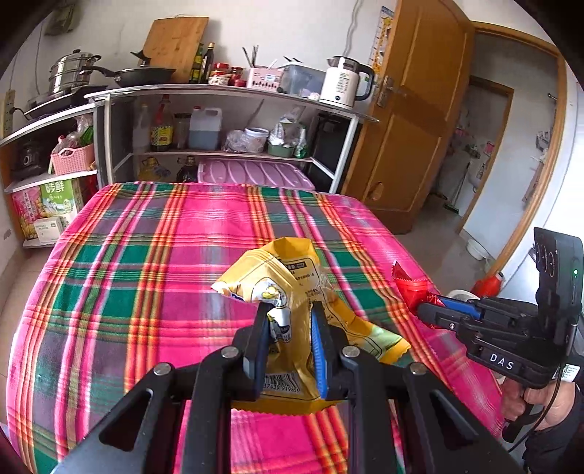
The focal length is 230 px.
Measured from the camera, the surface at <395, 127> is 0.967m away.
The segment joining the surface at <342, 268> and the surface at <200, 373> has a length of 0.259m.
The camera's distance to the surface at <448, 267> comes out to 1.432m.
